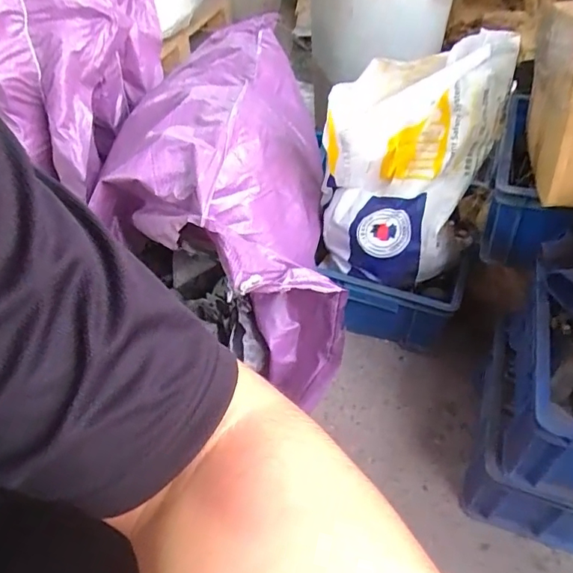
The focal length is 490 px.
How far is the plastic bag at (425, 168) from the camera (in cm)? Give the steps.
Edges: (465, 38), (415, 285)
Actual size ≈ 40.4 cm
Size in pixels = √((465 − 415)² + (285 − 38)²) = 252 px
Distance from the camera = focal length × actual size ÷ size in pixels = 490 × 40.4 ÷ 252 = 78.6 cm
